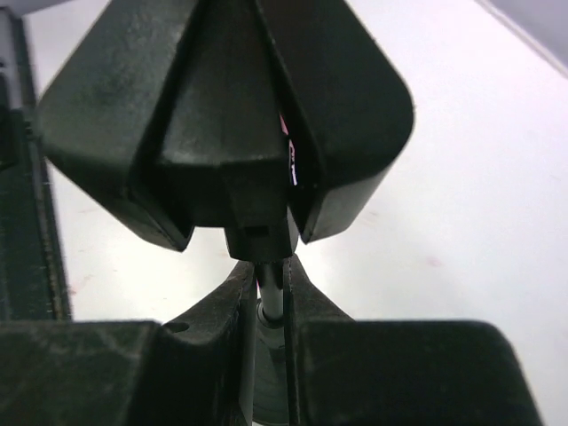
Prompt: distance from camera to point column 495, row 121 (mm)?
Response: 455mm

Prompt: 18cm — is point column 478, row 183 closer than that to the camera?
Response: no

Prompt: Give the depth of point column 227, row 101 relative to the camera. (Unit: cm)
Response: 5.2cm

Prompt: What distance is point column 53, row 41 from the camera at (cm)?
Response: 60.2cm

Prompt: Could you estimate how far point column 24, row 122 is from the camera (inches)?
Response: 20.4in

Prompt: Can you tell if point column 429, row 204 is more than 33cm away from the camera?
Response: yes

